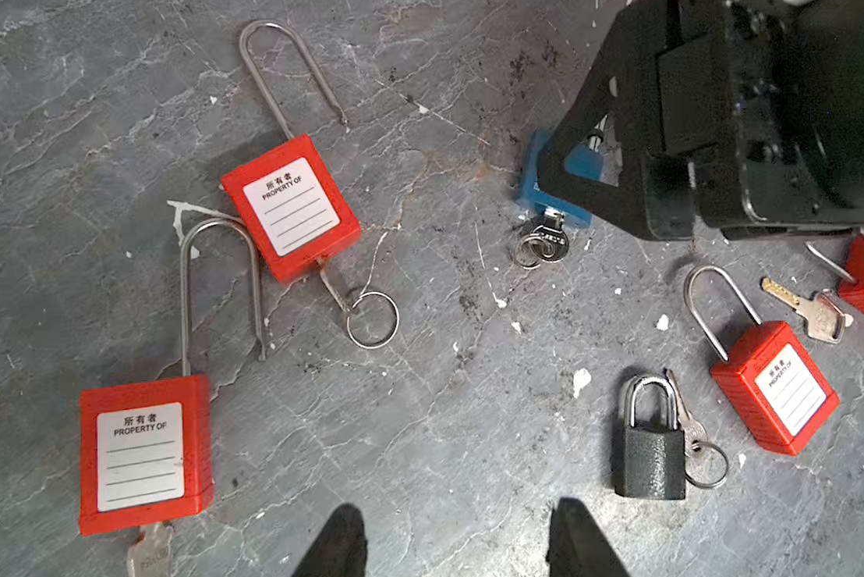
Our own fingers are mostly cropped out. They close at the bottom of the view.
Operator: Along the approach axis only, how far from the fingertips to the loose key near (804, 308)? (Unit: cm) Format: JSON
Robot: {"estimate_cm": 16.9}
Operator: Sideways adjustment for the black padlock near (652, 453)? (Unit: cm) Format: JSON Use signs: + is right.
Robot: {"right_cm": 8.8}
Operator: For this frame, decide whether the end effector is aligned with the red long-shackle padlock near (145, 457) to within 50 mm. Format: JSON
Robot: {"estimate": false}
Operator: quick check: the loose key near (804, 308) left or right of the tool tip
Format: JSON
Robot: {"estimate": "right"}
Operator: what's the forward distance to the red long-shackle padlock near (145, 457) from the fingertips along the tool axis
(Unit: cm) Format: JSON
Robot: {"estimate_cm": 7.2}
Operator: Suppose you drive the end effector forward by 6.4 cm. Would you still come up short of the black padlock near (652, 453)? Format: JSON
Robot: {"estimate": true}
